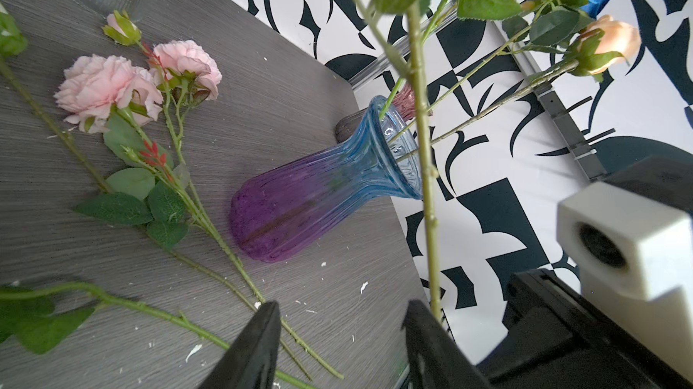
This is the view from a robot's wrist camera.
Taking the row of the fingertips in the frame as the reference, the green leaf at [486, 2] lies above it.
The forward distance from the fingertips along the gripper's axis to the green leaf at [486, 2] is 17 cm.
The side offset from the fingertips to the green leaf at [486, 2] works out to 11 cm right.
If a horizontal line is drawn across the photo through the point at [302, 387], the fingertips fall above it.
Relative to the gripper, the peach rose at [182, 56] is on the left.
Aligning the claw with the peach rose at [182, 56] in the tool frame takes 17 cm left and 6 cm up.
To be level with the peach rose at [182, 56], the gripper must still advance 26 cm.
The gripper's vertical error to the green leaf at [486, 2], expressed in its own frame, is 11 cm up.
